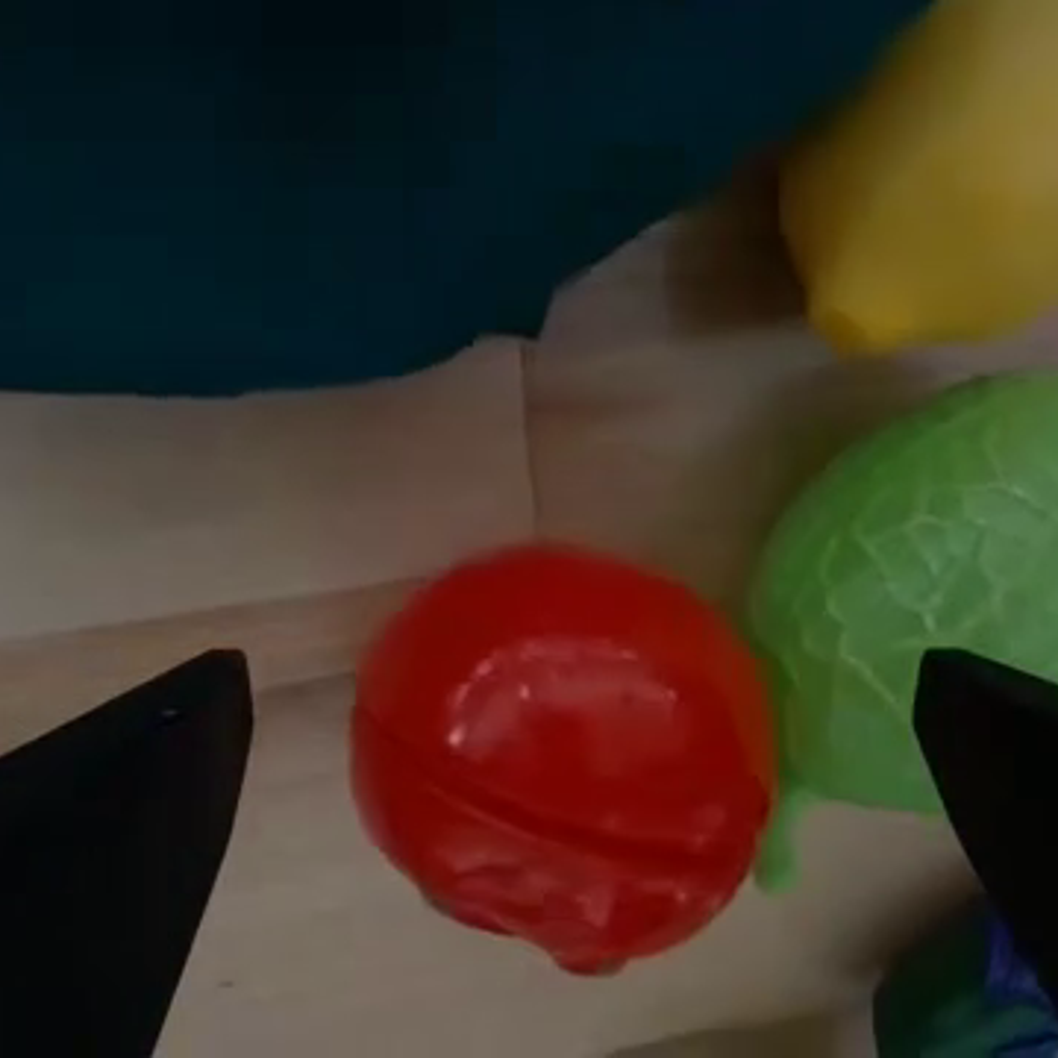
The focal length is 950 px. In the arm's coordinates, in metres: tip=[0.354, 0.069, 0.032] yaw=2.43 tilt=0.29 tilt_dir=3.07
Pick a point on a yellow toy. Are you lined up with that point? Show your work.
Yellow toy: at (980, 163)
Spot straight below the gripper: (591, 703)
Gap right in the picture ≈ 0.043 m
Gap up in the picture ≈ 0.060 m
Picture right, in the arm's axes = (cos(yaw), sin(yaw)) = (cos(2.43), sin(2.43)) = (-0.757, 0.653)
Picture up, in the arm's axes = (-sin(yaw), cos(yaw)) = (-0.653, -0.757)
Move = gap right × picture right + gap up × picture up = 0.043 × (-0.757, 0.653) + 0.060 × (-0.653, -0.757) = (-0.072, -0.017) m
Target = tip + move = (0.354, 0.069) + (-0.072, -0.017) = (0.282, 0.052) m
Distance to move = √((-0.072)² + (-0.017)²) = 0.074 m
Lined up (within 0.02 m)? 0.074 ≥ 0.02, so no
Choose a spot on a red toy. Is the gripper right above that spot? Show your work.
Red toy: at (565, 747)
Spot straight below the gripper: (591, 703)
Gap right in the picture ≈ -0.004 m
Gap up in the picture ≈ -0.005 m
Picture right, in the arm's axes = (cos(yaw), sin(yaw)) = (cos(2.43), sin(2.43)) = (-0.757, 0.653)
Picture up, in the arm's axes = (-sin(yaw), cos(yaw)) = (-0.653, -0.757)
Move = gap right × picture right + gap up × picture up = -0.004 × (-0.757, 0.653) + (-0.005) × (-0.653, -0.757) = (0.006, 0.001) m
Target = tip + move = (0.354, 0.069) + (0.006, 0.001) = (0.360, 0.070) m
Distance to move = √(0.006² + 0.001²) = 0.006 m
Lined up (within 0.02 m)? 0.006 < 0.02, so yes
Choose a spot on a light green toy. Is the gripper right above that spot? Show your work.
Light green toy: at (991, 589)
Spot straight below the gripper: (591, 703)
Gap right in the picture ≈ 0.048 m
Gap up in the picture ≈ 0.011 m
Picture right, in the arm's axes = (cos(yaw), sin(yaw)) = (cos(2.43), sin(2.43)) = (-0.757, 0.653)
Picture up, in the arm's axes = (-sin(yaw), cos(yaw)) = (-0.653, -0.757)
Move = gap right × picture right + gap up × picture up = 0.048 × (-0.757, 0.653) + 0.011 × (-0.653, -0.757) = (-0.044, 0.023) m
Target = tip + move = (0.354, 0.069) + (-0.044, 0.023) = (0.310, 0.092) m
Distance to move = √((-0.044)² + 0.023²) = 0.050 m
Lined up (within 0.02 m)? 0.050 ≥ 0.02, so no
